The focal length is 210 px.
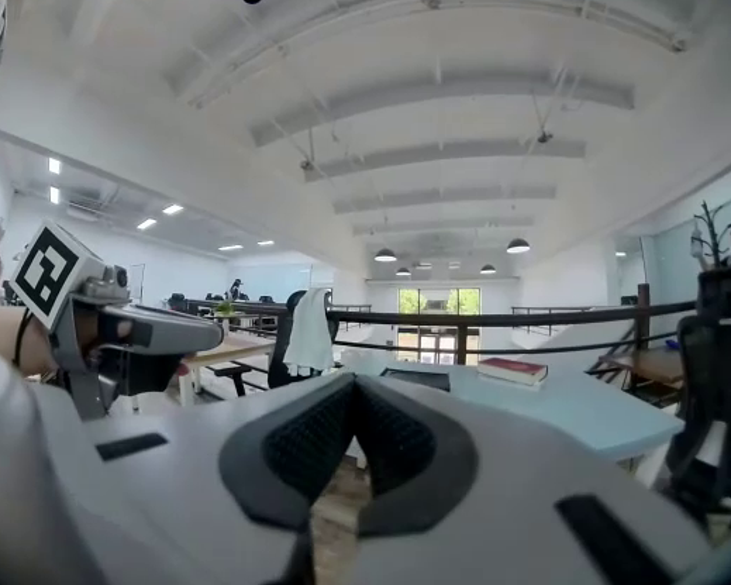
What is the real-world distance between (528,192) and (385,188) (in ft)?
11.148

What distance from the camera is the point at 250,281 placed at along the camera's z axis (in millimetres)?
5469

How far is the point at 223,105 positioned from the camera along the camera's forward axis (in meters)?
1.870

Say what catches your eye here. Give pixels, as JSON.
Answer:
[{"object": "box", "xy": [414, 378]}]

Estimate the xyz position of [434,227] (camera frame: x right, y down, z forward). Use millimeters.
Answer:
(1937, -1793, 5616)

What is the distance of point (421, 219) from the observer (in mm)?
5590

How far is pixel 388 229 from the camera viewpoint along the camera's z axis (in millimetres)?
5878

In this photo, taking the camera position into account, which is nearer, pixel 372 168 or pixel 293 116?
pixel 293 116

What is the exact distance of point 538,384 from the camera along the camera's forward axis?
2.134 ft

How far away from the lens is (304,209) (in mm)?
4293

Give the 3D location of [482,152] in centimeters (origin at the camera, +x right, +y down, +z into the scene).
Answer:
(204.5, -237.9, 296.6)

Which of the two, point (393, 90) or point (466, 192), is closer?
point (393, 90)

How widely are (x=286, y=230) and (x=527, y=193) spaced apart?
5400mm

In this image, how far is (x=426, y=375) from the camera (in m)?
0.759

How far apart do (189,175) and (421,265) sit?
612.6cm

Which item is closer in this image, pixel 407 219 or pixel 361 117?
pixel 361 117

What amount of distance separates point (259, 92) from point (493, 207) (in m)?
5.426

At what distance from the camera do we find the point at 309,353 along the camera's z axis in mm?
1197
